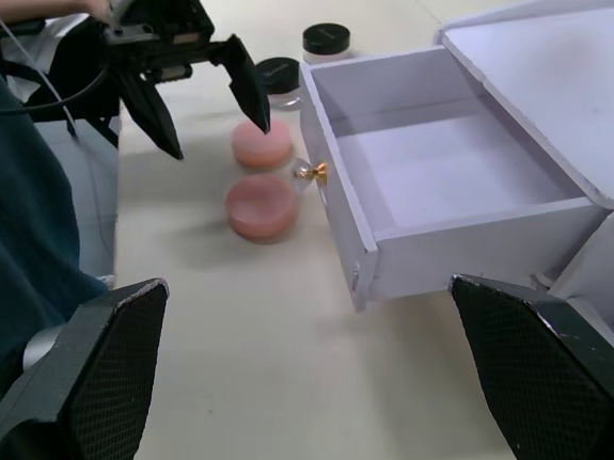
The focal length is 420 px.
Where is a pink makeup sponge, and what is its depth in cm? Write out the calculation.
Location: (256, 149)
Edges: (232, 143), (290, 143)
Apparent size = 290 - 232 = 58 px
Actual size ≈ 5.1 cm
Depth = focal length × actual size / apparent size = 420 × 5.1 / 58 = 36.9 cm
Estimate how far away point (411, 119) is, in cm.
26.8
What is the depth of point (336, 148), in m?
0.20
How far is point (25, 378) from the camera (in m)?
0.06
